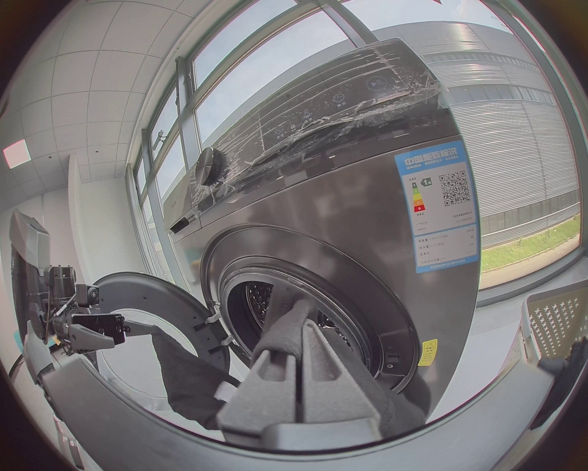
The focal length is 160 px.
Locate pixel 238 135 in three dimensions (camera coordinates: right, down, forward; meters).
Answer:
(-0.075, -0.133, 0.186)

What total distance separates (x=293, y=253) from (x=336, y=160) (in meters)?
0.117

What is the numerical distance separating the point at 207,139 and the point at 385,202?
160.8 cm

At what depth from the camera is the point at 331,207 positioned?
15.3cm

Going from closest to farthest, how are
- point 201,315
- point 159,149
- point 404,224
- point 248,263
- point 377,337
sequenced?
point 404,224
point 377,337
point 248,263
point 201,315
point 159,149

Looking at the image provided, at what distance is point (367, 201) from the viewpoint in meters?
0.135

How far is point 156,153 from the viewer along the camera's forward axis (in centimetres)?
175.3

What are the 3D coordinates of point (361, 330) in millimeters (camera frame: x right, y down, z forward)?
(89, 125, 181)

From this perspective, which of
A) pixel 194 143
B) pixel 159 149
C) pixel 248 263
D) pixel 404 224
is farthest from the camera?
pixel 159 149

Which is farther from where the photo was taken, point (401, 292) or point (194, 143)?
point (194, 143)

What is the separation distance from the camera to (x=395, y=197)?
0.122 metres

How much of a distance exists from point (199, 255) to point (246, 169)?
0.769 feet

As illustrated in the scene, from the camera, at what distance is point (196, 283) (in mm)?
367

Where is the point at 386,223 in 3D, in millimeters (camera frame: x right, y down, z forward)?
(85, -11, 132)

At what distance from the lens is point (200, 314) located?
327 mm

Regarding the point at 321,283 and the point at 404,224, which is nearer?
the point at 404,224

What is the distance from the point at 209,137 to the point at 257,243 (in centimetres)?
148.4

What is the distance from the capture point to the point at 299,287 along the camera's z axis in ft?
0.669

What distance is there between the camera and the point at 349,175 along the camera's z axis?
136 millimetres

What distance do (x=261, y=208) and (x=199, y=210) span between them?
143mm

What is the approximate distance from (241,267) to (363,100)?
0.895 feet

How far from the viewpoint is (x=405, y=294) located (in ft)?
0.455

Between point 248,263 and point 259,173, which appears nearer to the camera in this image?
point 259,173
